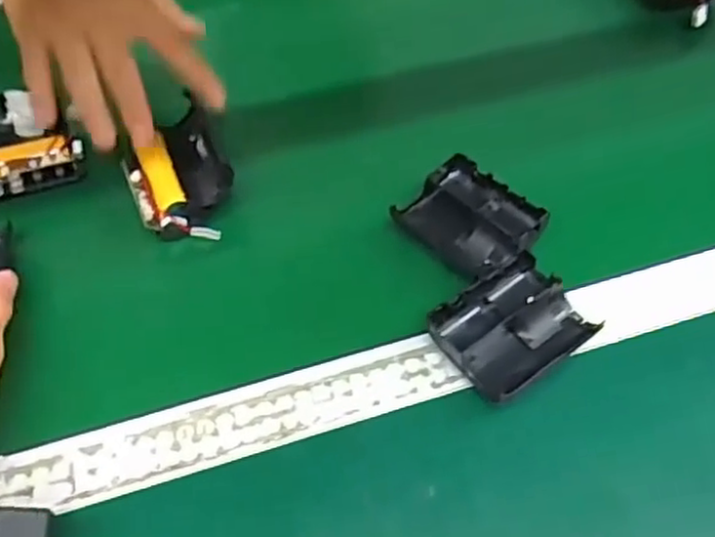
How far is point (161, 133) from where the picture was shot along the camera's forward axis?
49.1 centimetres

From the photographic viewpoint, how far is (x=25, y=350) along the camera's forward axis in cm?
47.2

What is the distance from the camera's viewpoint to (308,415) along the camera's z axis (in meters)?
0.395

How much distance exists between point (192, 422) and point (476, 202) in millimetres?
224

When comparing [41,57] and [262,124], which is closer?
[41,57]

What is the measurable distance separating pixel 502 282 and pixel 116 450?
23.7 centimetres

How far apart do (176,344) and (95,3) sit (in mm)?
229

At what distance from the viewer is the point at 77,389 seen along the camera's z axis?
48.1 cm

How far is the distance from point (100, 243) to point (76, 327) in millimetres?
60

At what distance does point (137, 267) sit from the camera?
512 mm

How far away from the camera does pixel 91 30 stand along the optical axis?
1.563 feet

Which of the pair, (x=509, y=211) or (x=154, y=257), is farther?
(x=154, y=257)

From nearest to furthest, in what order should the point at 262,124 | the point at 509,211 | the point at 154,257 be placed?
the point at 509,211 → the point at 154,257 → the point at 262,124

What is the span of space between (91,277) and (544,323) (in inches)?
11.98

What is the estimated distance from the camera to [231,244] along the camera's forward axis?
54.5 centimetres

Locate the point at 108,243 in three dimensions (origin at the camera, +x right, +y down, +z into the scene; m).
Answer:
(-0.170, -0.015, 0.508)

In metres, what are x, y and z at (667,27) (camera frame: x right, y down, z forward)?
(0.250, -0.192, 0.572)

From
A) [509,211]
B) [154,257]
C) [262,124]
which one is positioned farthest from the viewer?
[262,124]

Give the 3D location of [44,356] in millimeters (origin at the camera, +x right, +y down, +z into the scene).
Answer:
(-202, 59, 474)

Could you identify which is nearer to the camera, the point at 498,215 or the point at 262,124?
the point at 498,215

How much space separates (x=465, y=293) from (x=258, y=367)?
0.654ft

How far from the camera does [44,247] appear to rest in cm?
49.2

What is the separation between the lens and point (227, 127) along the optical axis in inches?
23.71
